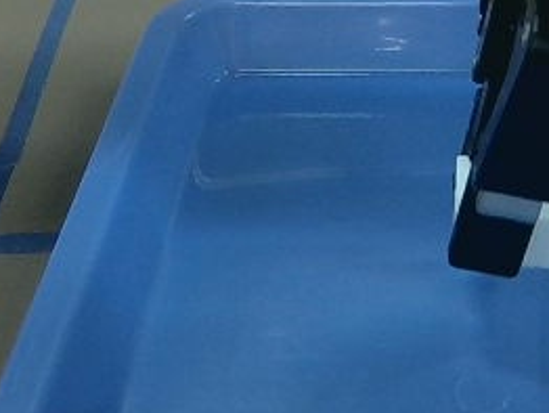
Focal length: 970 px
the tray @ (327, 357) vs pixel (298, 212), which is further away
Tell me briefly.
Pixel (298, 212) is the farther one.
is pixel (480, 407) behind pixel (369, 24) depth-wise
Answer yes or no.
no
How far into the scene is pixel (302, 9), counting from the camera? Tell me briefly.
Depth: 417mm.
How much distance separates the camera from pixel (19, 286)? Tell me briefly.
348mm.
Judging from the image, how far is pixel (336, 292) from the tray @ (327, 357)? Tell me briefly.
Around 29mm, point to point.
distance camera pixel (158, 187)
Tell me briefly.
358mm or so.
